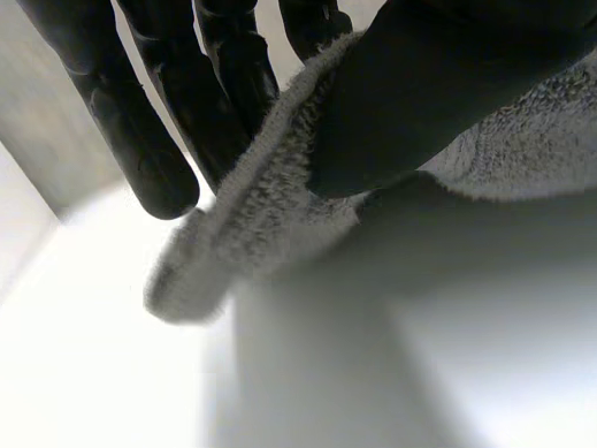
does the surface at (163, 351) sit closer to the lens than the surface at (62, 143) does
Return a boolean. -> True
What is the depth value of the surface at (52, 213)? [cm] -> About 64.4 cm.
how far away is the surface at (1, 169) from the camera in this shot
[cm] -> About 58.0 cm.
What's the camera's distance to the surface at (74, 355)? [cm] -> About 37.0 cm.
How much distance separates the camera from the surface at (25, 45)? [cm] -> About 57.3 cm.
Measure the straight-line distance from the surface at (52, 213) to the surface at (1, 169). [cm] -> About 9.1 cm.
